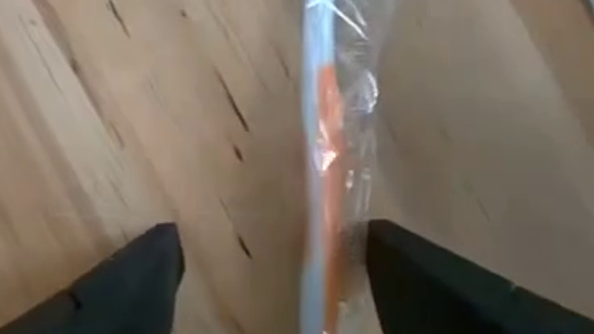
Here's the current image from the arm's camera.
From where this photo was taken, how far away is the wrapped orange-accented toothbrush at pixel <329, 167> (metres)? 0.095 metres.
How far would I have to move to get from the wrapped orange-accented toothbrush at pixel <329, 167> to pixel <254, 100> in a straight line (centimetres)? 1.8 centimetres.
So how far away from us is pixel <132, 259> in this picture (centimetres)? 8.2 centimetres.
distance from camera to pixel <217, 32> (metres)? 0.089 metres.
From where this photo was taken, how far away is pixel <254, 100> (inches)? 3.6 inches.
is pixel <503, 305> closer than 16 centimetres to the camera Yes.
